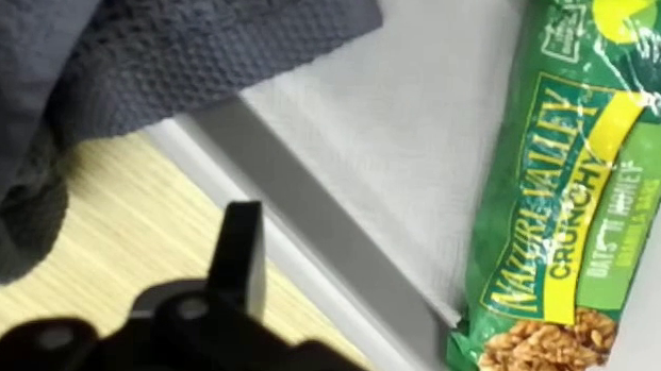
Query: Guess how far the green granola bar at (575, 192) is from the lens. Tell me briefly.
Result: Estimated at 7.3 inches.
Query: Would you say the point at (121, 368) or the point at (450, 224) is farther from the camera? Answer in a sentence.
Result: It would be the point at (450, 224).
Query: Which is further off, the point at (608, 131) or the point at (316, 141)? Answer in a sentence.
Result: The more distant is the point at (316, 141).
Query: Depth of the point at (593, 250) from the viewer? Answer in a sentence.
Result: I'd say 7.6 inches.
